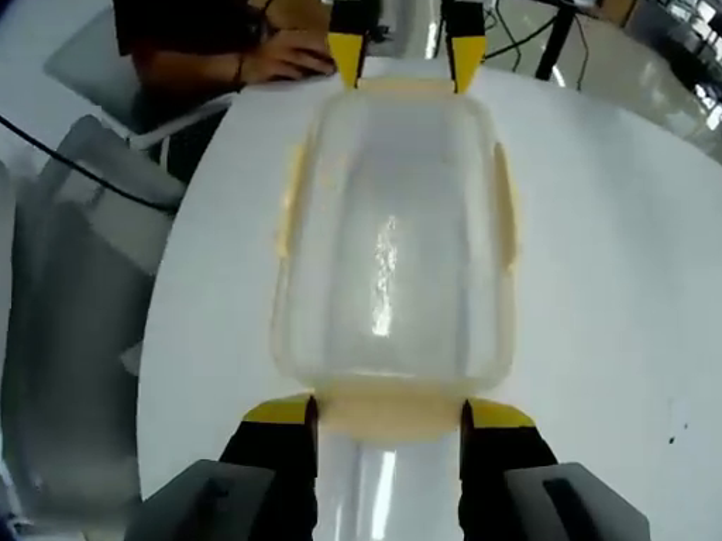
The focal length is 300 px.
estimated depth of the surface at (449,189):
19.1 cm
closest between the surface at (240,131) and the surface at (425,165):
The surface at (425,165)
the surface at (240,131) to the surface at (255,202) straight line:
12.1 cm
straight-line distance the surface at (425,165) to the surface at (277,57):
29.2 cm
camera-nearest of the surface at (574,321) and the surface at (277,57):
The surface at (574,321)
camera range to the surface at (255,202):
28.3 cm
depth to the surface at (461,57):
13.3 cm
